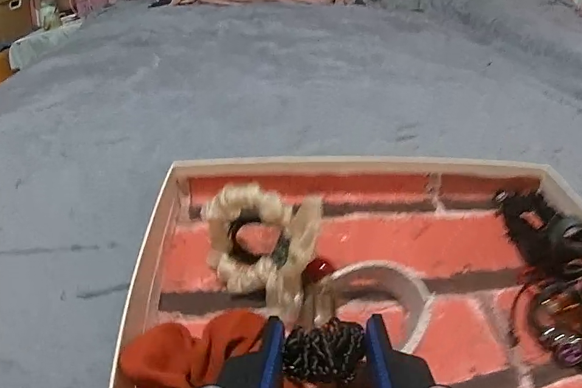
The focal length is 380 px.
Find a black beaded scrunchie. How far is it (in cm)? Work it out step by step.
Position in the image: (322, 354)
Endpoints: (324, 323), (324, 384)
Span in pixels = 384 - 323 = 61 px
Actual span ≈ 2.0 cm
Distance from the camera = focal length × actual span / span in pixels = 380 × 2.0 / 61 = 12.5 cm
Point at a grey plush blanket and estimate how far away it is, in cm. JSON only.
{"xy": [261, 84], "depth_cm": 47.8}
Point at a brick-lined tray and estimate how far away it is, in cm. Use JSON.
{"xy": [152, 254], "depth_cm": 20.5}
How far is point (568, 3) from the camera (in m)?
1.092
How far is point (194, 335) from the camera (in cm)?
19.2
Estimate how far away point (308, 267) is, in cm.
18.7
